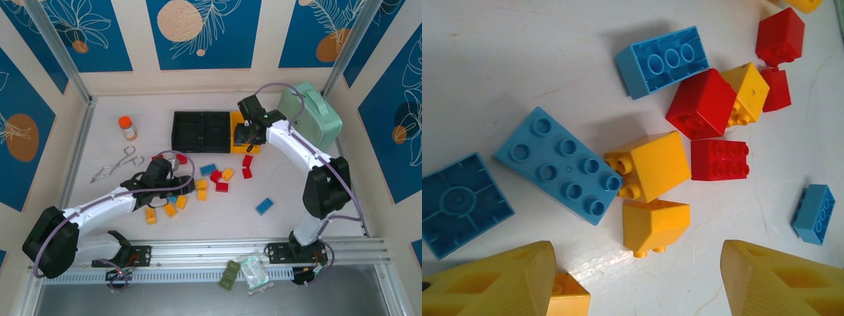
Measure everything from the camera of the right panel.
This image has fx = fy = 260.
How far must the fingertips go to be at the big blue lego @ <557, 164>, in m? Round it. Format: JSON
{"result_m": 0.06}
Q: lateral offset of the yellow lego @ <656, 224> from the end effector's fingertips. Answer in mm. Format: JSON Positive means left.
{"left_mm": -11}
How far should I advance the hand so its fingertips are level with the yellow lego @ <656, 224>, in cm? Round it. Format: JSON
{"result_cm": 5}
